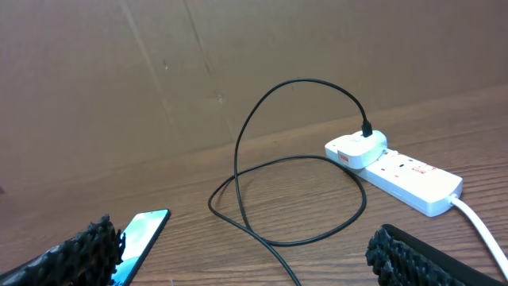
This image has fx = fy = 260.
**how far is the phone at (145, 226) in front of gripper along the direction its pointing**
26.1 centimetres.

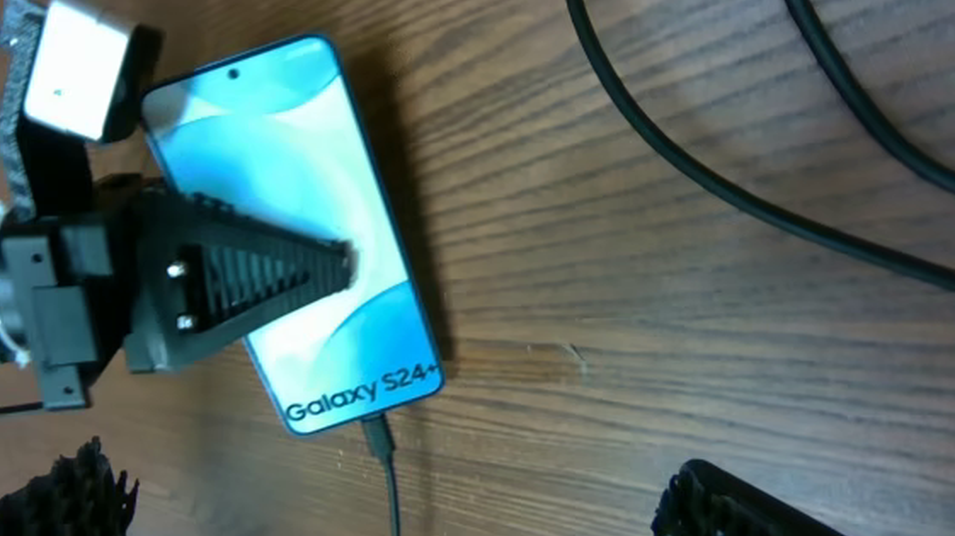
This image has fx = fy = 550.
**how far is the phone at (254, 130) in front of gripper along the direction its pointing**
13.7 centimetres.

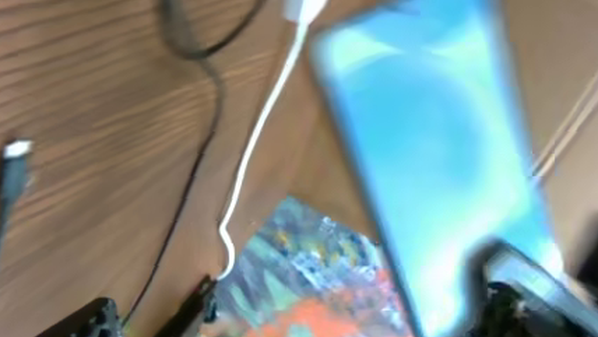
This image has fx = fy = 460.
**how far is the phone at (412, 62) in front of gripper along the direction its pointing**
9.7 centimetres.

